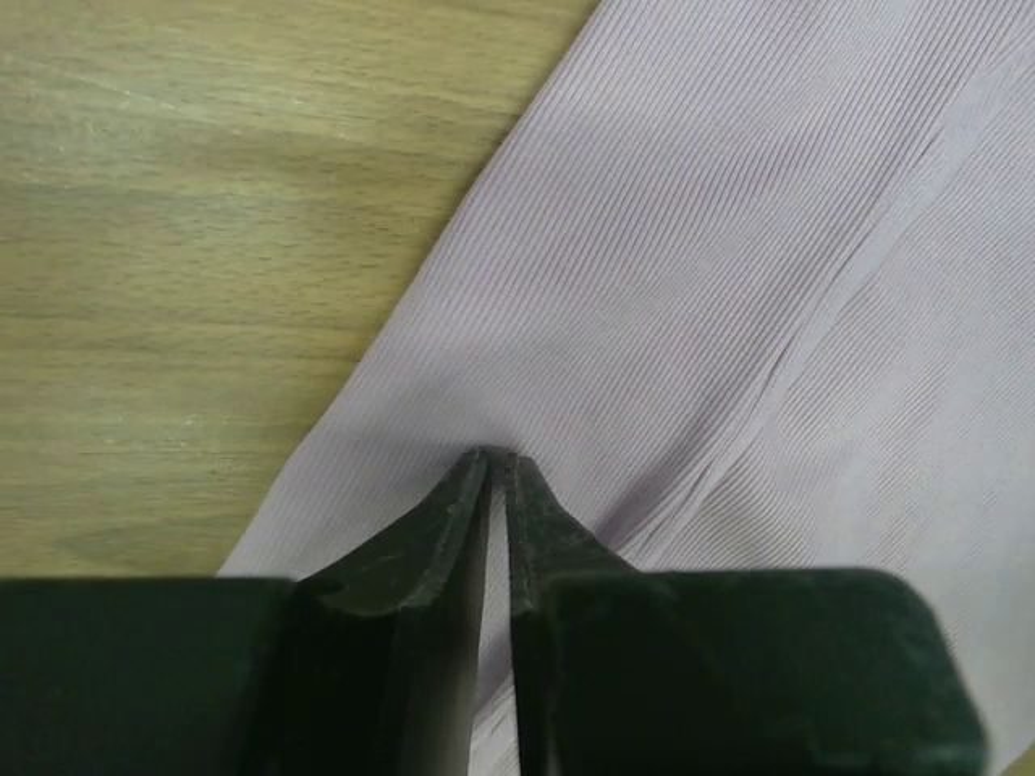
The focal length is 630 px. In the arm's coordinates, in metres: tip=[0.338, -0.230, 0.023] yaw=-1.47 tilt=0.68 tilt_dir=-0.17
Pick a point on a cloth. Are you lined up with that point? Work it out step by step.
Cloth: pixel (731, 283)
Where the gripper would land if lowered vertically: (492, 456)
Offset right in the picture: about 0.059 m
Offset up in the picture: about 0.040 m
Picture right, in the arm's axes = (cos(yaw), sin(yaw)) = (cos(-1.47), sin(-1.47)) = (0.101, -0.995)
Picture up, in the arm's axes = (-sin(yaw), cos(yaw)) = (0.995, 0.101)
Move = offset right * picture right + offset up * picture up = 0.059 * (0.101, -0.995) + 0.040 * (0.995, 0.101) = (0.046, -0.055) m
New position = tip + move = (0.338, -0.230) + (0.046, -0.055) = (0.384, -0.285) m
Length of the move = sqrt(0.046^2 + (-0.055)^2) = 0.072 m
Lined up (within 0.02 m)? 0.072 >= 0.02, so no
